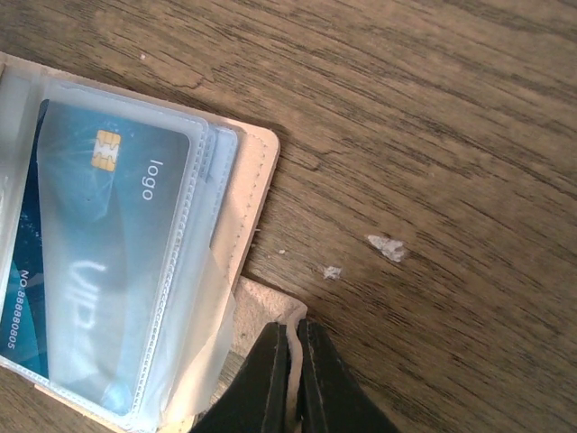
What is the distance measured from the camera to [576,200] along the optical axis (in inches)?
3.22

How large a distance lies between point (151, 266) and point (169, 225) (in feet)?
0.042

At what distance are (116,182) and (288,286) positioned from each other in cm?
5.8

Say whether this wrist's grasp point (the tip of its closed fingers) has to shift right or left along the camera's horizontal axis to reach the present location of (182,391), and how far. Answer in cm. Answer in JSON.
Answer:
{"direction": "left", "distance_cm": 3.2}

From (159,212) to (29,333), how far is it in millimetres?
63

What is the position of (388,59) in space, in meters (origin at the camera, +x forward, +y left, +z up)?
(0.092, -0.027, 0.041)

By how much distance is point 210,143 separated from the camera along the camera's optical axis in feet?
0.313

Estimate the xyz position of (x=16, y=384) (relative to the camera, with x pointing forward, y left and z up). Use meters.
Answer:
(0.125, 0.097, -0.061)

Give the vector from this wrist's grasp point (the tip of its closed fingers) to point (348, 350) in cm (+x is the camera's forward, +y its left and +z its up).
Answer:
(0.0, -1.5, -0.2)

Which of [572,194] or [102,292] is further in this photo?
[102,292]

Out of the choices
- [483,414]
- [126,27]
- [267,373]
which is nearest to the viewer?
[267,373]

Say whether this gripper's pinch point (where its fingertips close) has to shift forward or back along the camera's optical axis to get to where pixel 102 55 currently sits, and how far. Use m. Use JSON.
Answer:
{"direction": "forward", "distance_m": 0.020}

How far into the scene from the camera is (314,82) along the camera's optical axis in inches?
3.82

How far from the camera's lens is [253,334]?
101mm

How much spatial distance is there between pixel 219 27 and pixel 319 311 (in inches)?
3.46

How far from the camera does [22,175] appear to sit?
0.110m

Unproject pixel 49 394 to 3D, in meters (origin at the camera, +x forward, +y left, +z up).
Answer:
(0.121, 0.083, -0.062)

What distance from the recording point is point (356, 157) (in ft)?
0.310

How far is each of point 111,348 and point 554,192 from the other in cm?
12.6

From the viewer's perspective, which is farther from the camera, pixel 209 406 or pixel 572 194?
pixel 209 406

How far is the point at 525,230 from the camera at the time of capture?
0.277 feet

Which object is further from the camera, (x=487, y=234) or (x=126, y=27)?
(x=126, y=27)

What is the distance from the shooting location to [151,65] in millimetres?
110

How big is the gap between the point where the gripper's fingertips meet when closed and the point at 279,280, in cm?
1.7

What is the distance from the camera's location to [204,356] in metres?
0.101

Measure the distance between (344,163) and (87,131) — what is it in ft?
0.248

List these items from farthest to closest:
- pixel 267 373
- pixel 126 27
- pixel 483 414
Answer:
pixel 126 27
pixel 483 414
pixel 267 373
